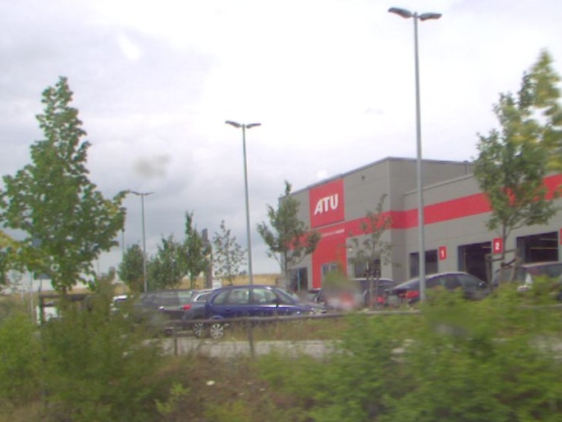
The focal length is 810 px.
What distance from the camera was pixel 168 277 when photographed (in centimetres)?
4712

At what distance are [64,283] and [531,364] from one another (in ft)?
27.1

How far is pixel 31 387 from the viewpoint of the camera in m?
15.4

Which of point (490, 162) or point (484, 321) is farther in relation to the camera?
point (490, 162)

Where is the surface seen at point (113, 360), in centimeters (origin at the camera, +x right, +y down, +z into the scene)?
(-255, 221, 1238)

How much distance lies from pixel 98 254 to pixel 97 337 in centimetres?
160

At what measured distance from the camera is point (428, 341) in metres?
8.49

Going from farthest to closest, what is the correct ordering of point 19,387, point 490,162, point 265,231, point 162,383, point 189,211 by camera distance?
point 189,211 > point 265,231 > point 490,162 > point 19,387 > point 162,383

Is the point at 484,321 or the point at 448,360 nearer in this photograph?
the point at 448,360

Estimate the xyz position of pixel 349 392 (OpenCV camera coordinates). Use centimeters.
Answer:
(79, 203, 920)

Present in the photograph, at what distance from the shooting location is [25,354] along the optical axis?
611 inches

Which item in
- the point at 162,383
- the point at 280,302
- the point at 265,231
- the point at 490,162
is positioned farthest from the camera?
the point at 265,231

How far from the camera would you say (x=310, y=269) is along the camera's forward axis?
5892 cm

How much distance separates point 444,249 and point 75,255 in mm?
33457

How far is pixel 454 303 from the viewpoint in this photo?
9.83 metres

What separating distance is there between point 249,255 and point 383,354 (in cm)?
2367

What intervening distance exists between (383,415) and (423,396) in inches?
21.4

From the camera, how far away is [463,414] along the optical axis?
28.2 feet

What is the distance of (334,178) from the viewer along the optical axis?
55432 mm

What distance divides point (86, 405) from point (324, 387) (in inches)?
153

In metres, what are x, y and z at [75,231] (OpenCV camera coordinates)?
(-3.40, 0.36, 13.87)

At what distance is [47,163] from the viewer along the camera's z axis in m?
13.6

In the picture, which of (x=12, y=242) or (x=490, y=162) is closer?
(x=12, y=242)
